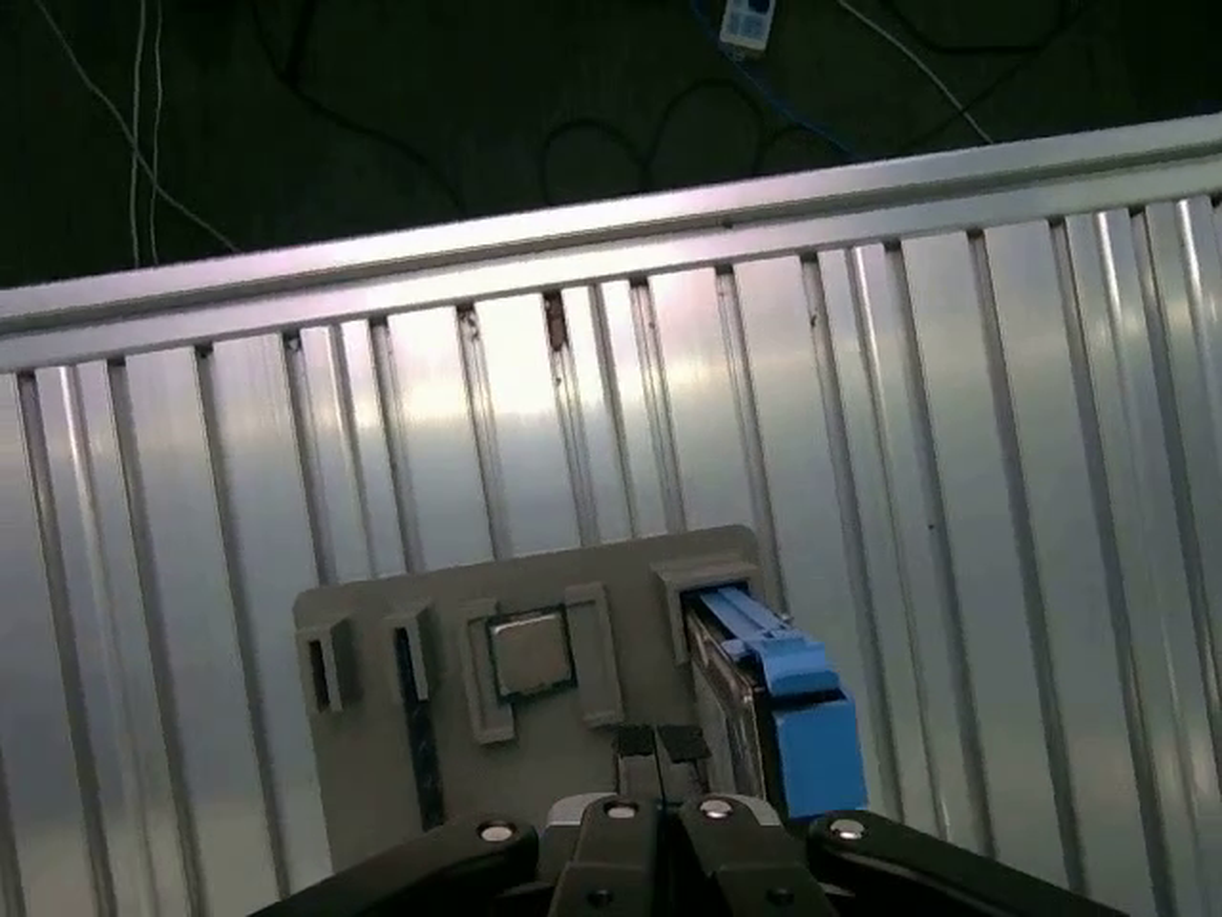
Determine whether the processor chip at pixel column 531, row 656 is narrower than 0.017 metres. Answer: nope
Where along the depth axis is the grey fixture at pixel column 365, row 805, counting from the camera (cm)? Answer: 33 centimetres
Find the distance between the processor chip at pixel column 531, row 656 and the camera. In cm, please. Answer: 33 centimetres
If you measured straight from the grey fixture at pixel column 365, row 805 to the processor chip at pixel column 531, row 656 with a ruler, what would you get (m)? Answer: 0.10 metres
